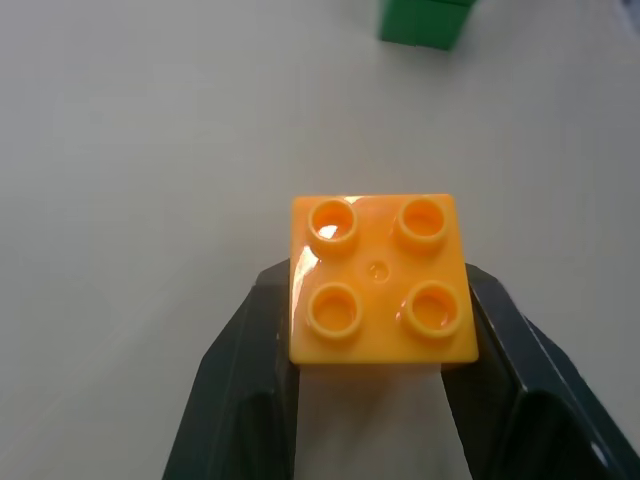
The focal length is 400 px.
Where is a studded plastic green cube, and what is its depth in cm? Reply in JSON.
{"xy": [412, 22], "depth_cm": 14.7}
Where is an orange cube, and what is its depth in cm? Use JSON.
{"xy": [378, 284], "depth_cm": 7.3}
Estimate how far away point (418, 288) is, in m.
0.069
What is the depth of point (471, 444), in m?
0.073
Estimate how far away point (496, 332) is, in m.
0.067
